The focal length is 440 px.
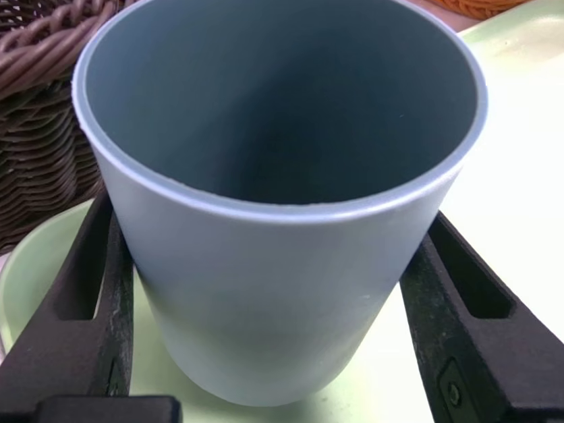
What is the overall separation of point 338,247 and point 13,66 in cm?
9.2

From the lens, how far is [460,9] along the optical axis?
0.315m

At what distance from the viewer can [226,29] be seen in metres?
0.106

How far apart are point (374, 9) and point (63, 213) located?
0.146 m

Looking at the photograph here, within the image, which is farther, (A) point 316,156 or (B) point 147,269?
(A) point 316,156

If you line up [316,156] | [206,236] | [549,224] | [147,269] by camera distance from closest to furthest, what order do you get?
[206,236], [147,269], [316,156], [549,224]

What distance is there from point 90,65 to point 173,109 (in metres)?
0.037

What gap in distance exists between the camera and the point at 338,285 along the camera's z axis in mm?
77

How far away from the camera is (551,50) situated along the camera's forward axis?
0.285 meters

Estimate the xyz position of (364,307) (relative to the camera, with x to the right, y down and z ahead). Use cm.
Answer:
(1.6, 1.9, 9.2)

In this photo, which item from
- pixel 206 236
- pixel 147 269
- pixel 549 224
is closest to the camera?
pixel 206 236

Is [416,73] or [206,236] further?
[416,73]

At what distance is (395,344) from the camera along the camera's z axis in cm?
16.3

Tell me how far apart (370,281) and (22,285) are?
0.145m

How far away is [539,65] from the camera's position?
275 mm

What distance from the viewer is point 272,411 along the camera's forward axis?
0.477 ft

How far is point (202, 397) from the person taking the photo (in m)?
0.146

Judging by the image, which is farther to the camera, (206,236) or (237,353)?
(237,353)

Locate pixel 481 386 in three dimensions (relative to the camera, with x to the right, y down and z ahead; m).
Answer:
(0.033, 0.030, 0.080)

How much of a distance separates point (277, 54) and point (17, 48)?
2.64 inches

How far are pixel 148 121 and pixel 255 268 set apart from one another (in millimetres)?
58

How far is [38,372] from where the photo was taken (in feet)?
0.223

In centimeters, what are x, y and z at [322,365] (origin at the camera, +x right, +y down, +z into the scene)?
(0.9, 3.8, 11.0)
